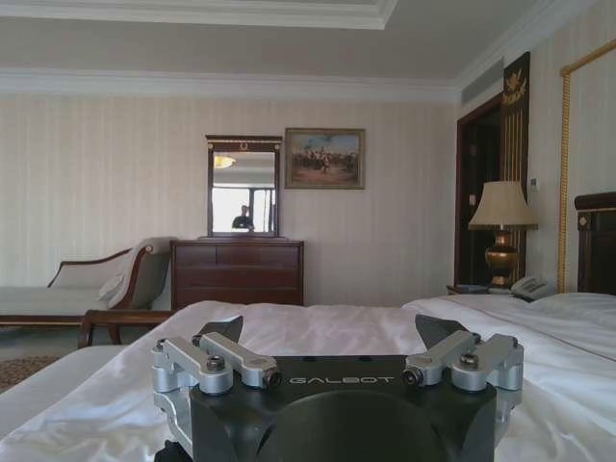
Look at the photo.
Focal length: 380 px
If you measured from the camera, would the point at (97, 405) or point (475, 243) be closer? Answer in JSON.
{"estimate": "point at (97, 405)"}
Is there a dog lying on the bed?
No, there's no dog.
From where this photo was taken, how far away is point (98, 164), in meters? Answer in JSON.
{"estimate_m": 3.51}
Please estimate how far the point at (97, 405) lies from point (377, 149). (in meters) Answer in JSON.
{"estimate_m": 3.31}
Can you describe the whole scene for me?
This is a classically furnished bedroom seen from above a bed with white bedding, with a black and silver gripper in the foreground. Against the far wall are a dark wooden dresser with a mirror, a framed painting and a pale chaise longue. On the right, a lamp and a telephone sit beside the bed near a dark doorway.
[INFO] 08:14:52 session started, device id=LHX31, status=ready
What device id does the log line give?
The device id in the log line is LHX31.
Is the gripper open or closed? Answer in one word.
Open
